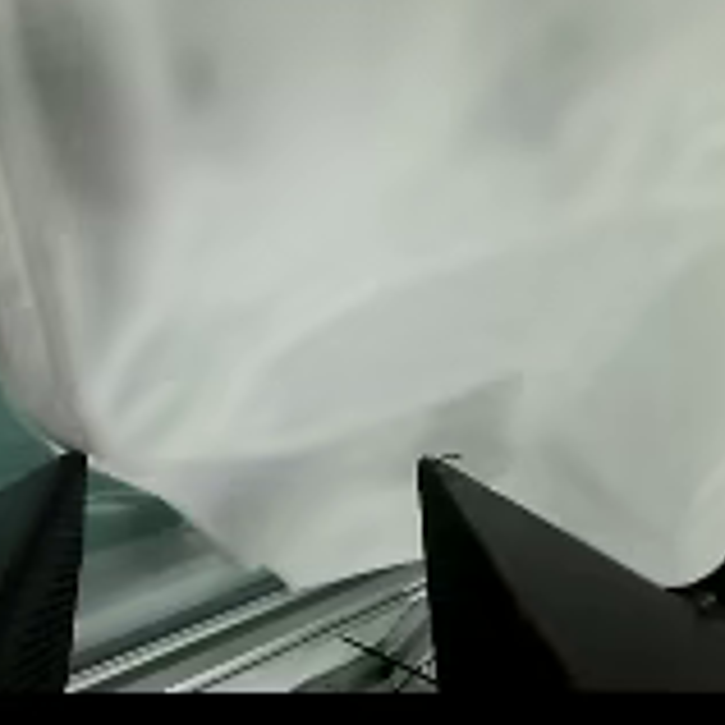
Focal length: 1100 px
Question: What's the camera depth reading for the spot at (144, 199)? Measure in millimetres. Number only.
Answer: 156

Question: Is the spot at (181, 149) at a shallower depth than the spot at (410, 594)?
Answer: Yes

Question: please estimate depth for the spot at (213, 71)
Measure in millimetres. Number only.
Answer: 145

Question: What distance separates the spot at (20, 286) from the camera? Measure in millimetres. Number only.
Answer: 154

Question: Order the spot at (667, 117) and the spot at (16, 259) by distance to the camera: which is closest?
Answer: spot at (16, 259)

Question: Could you work out the distance between the spot at (181, 149) and the spot at (144, 199)? Measure in millimetres. Number only.
Answer: 9

